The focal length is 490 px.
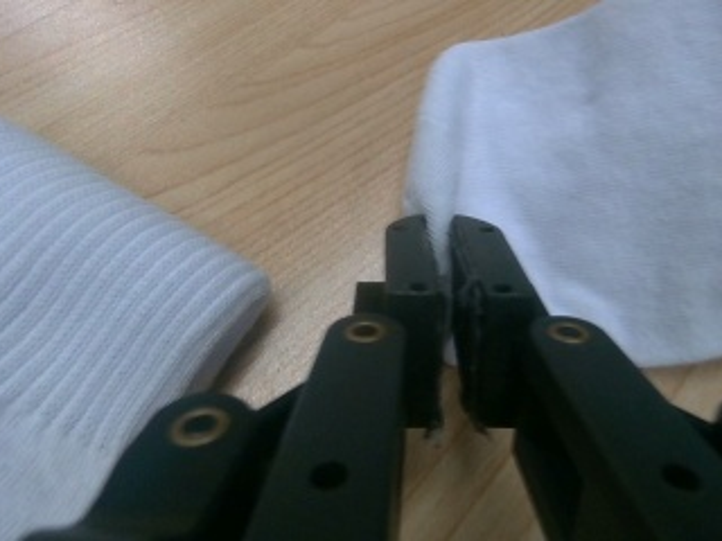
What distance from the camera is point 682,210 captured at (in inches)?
4.34

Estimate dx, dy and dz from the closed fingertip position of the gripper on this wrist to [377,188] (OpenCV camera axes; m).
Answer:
(-0.016, -0.023, 0.015)

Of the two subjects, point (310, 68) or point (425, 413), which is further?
point (310, 68)

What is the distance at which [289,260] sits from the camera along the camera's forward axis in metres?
0.118

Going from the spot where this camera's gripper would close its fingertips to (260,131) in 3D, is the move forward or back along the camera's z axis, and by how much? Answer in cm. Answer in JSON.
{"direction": "forward", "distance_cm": 2.2}

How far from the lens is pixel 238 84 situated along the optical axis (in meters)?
0.139

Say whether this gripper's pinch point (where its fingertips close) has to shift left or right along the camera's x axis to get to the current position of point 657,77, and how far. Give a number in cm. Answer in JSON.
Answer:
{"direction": "right", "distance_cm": 6.5}

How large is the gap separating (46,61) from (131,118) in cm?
3.2

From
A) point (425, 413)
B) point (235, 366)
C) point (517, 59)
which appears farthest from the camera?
point (517, 59)

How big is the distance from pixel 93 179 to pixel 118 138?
25 mm

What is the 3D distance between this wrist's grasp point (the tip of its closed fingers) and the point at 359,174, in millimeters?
38

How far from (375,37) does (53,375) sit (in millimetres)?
119

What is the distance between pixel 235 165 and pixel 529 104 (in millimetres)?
80

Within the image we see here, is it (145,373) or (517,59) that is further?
(517,59)

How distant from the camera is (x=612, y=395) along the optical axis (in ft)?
0.194

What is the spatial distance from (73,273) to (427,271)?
0.224 ft

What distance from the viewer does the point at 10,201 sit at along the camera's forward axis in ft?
0.336

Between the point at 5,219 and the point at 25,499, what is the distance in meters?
0.052

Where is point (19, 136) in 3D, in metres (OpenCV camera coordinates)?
(-0.074, -0.029, 0.113)

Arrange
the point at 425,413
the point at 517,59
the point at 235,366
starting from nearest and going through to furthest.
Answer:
the point at 425,413, the point at 235,366, the point at 517,59

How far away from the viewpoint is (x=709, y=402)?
0.092 metres

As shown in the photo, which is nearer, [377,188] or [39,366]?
[39,366]

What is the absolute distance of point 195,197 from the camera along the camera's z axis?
12.4 centimetres

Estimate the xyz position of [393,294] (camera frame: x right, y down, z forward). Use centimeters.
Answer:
(0.6, 0.4, 8.0)

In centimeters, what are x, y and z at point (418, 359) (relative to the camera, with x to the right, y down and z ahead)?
(1.0, 1.5, 8.2)

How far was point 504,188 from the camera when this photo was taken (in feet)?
0.380

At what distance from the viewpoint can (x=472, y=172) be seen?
0.118 metres
